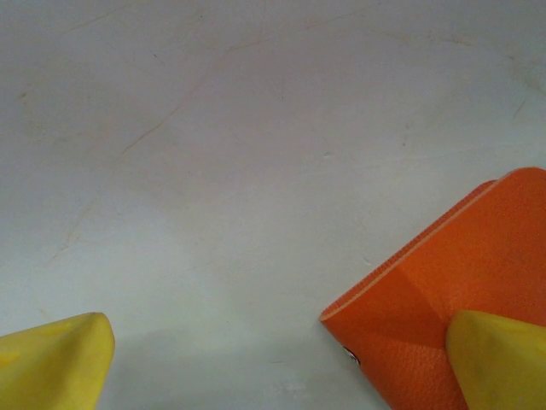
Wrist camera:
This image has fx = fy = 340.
Operator: What's the planar correction from the current tool axis to the holder at x=461, y=266? Tell me briefly.
Robot: 50 millimeters to the right and 17 millimeters up, then it's aligned.
Operator: Looking at this photo, what's the depth of the holder at x=461, y=266? Tell me briefly.
Robot: Roughly 92 millimeters.
